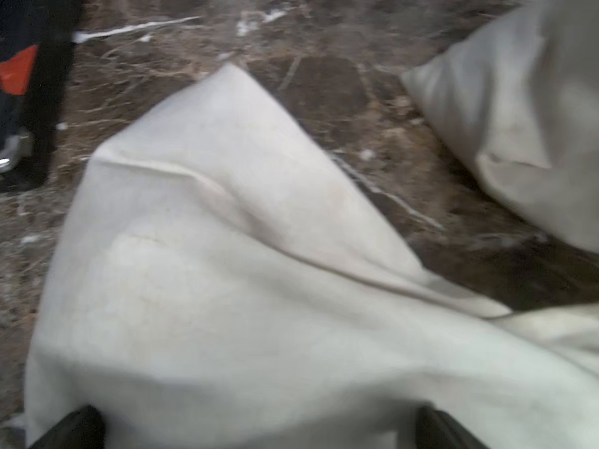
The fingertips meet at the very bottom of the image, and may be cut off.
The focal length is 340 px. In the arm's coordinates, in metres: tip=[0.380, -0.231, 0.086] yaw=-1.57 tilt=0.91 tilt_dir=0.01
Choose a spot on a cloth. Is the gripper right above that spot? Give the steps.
Cloth: pixel (583, 102)
Going straight down, the gripper lands at: (257, 417)
Gap right in the picture ≈ 0.131 m
Gap up in the picture ≈ 0.106 m
Picture right, in the arm's axes = (cos(yaw), sin(yaw)) = (cos(-1.57), sin(-1.57)) = (0.001, -1.000)
Picture up, in the arm's axes = (-sin(yaw), cos(yaw)) = (1.000, 0.001)
Move = gap right × picture right + gap up × picture up = 0.131 × (0.001, -1.000) + 0.106 × (1.000, 0.001) = (0.106, -0.131) m
New position = tip + move = (0.380, -0.231) + (0.106, -0.131) = (0.486, -0.362) m
Length of the move = √(0.106² + (-0.131)²) = 0.169 m
Lined up (within 0.02 m)? 0.169 ≥ 0.02, so no
